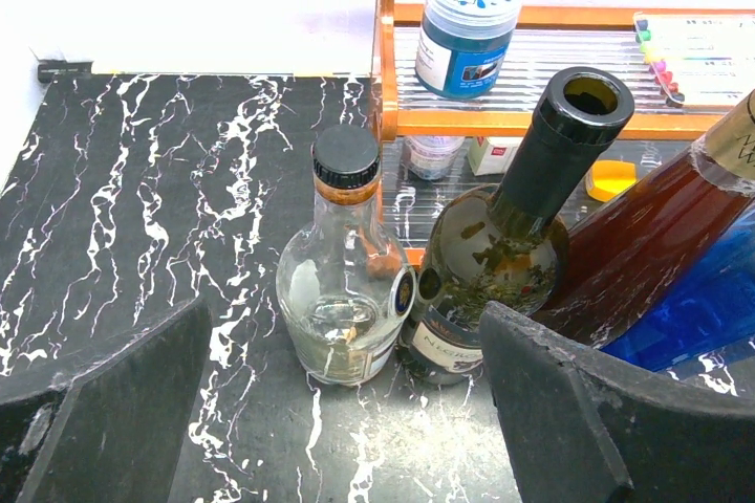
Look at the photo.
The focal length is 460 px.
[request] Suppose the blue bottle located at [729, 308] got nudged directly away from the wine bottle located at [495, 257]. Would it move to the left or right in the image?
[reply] right
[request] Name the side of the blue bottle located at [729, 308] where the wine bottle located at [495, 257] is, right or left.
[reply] left
